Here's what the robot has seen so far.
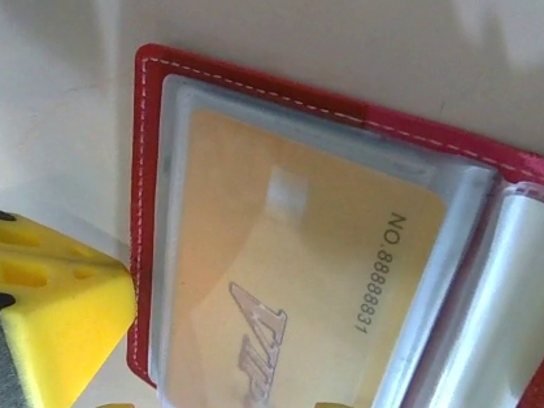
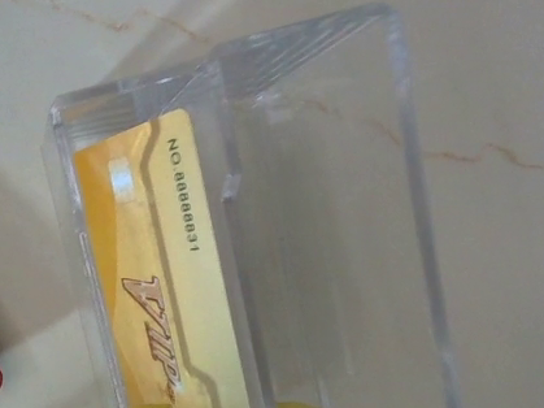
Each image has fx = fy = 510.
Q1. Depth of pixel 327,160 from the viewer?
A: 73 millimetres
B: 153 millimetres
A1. B

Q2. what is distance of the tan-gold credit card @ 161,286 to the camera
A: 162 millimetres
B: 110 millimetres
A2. B

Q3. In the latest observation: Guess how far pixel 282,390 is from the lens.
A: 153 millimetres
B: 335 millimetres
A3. A

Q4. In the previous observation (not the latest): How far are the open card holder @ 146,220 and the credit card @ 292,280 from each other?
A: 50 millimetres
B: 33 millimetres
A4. A

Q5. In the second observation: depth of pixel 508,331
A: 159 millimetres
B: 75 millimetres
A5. A

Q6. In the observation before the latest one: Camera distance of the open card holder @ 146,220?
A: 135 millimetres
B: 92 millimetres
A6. A

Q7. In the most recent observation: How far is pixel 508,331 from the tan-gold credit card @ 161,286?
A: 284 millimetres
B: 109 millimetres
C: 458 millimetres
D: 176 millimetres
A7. B

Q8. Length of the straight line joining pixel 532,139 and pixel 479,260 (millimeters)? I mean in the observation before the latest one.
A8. 20 millimetres.

